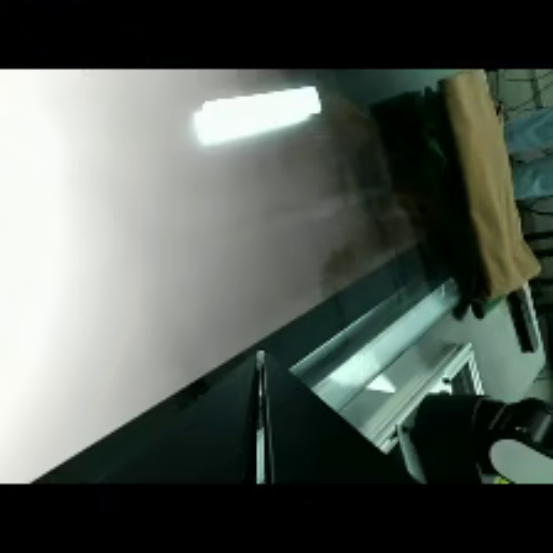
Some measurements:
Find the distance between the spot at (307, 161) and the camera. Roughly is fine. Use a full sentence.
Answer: The distance from the camera to the spot at (307, 161) is 65 centimetres.
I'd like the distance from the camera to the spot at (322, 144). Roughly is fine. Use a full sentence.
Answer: The camera is separated from the spot at (322, 144) by 67 centimetres.
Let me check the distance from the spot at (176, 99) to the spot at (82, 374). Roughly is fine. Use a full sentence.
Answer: The vector from the spot at (176, 99) to the spot at (82, 374) has a length of 25 centimetres.
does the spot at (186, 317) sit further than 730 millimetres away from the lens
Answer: No
